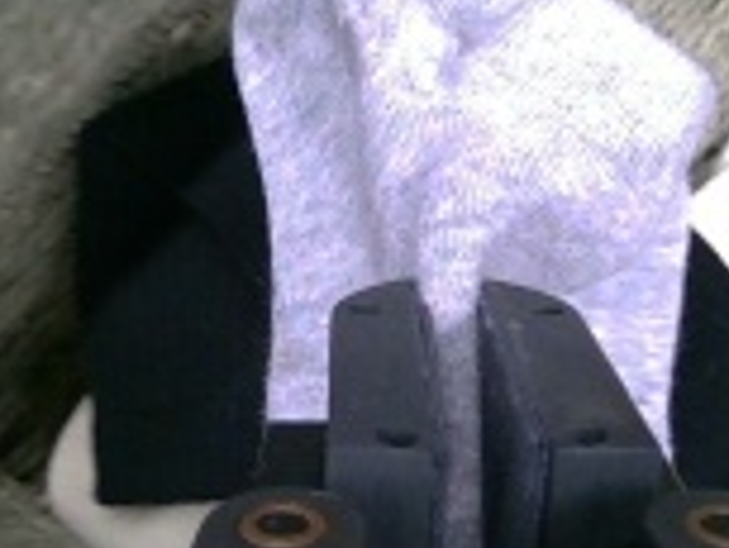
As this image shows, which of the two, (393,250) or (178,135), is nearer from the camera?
(393,250)

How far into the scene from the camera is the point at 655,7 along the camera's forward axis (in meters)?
0.230

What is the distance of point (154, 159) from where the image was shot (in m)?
0.204

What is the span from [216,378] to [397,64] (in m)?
0.093

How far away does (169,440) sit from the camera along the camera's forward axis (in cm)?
20.1

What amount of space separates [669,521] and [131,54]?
0.178 metres

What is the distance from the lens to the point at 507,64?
0.127 m

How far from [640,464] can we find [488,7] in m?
0.073

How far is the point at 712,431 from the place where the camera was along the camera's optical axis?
0.201m

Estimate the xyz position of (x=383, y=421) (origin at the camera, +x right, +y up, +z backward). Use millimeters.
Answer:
(2, -12, -85)

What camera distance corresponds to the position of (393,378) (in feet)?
0.302

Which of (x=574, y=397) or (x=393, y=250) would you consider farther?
(x=393, y=250)

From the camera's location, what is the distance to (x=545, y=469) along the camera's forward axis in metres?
0.080

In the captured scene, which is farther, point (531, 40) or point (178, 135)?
point (178, 135)

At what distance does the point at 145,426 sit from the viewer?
7.95 inches

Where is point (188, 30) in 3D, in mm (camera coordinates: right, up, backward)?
(-38, 52, -232)

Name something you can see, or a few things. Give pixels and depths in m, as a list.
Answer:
- grey sock [455,159]: 0.122 m

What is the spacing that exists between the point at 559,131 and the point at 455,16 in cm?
2.0
